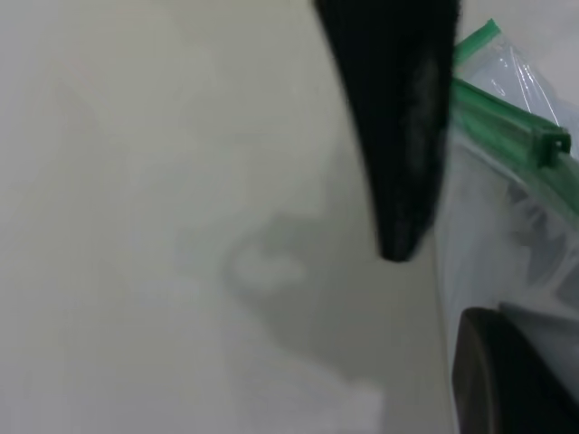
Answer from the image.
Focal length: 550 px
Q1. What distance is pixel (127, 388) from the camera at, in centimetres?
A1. roughly 31.3 cm

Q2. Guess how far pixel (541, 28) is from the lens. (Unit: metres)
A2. roughly 0.372 m

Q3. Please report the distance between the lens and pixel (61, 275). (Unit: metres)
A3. roughly 0.346 m

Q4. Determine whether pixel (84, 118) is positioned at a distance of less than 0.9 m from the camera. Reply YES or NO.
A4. YES

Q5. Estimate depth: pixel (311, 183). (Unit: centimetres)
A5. roughly 34.8 cm

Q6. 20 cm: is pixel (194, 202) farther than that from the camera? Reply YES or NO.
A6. YES

